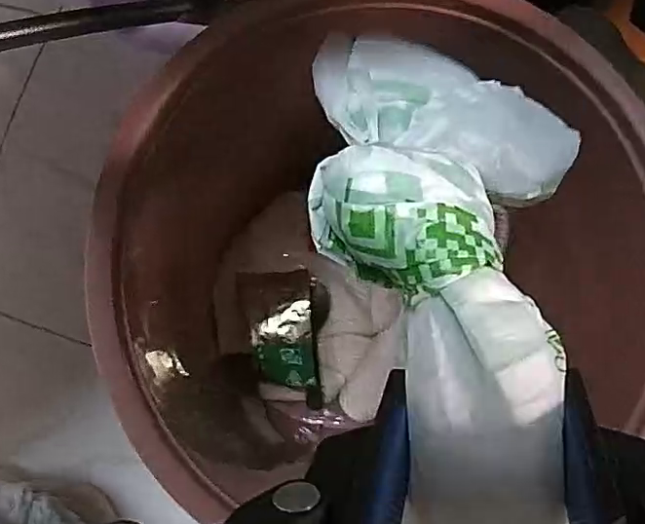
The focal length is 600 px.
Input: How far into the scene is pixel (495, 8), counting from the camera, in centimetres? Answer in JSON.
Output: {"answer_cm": 24.1}
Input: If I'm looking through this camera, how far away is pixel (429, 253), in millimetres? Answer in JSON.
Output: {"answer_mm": 120}
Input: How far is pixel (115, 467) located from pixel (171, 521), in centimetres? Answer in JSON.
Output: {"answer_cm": 7.3}
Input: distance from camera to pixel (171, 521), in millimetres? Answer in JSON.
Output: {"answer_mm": 530}
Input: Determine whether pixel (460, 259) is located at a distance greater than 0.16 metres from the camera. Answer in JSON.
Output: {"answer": false}
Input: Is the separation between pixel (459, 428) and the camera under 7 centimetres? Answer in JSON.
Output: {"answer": false}
